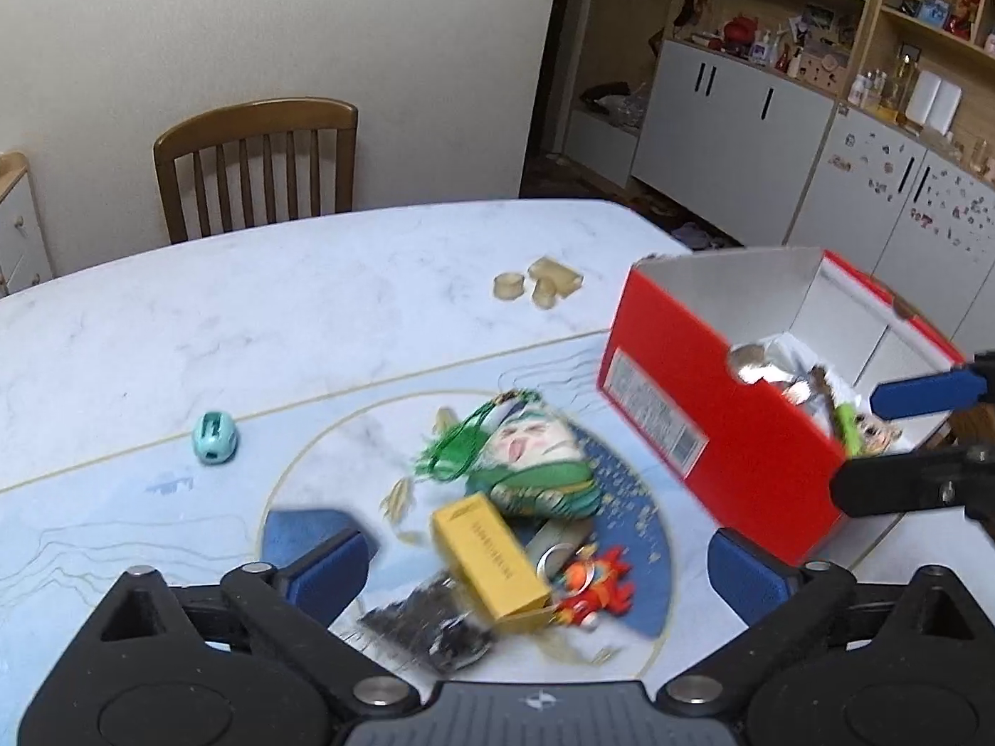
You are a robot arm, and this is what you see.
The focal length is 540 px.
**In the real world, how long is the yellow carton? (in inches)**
3.2 inches

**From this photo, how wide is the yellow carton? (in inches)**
1.5 inches

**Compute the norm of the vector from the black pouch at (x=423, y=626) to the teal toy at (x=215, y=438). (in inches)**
7.3 inches

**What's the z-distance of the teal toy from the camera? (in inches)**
11.6 inches

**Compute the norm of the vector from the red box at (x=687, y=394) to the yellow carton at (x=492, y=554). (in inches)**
6.4 inches

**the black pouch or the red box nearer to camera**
the black pouch

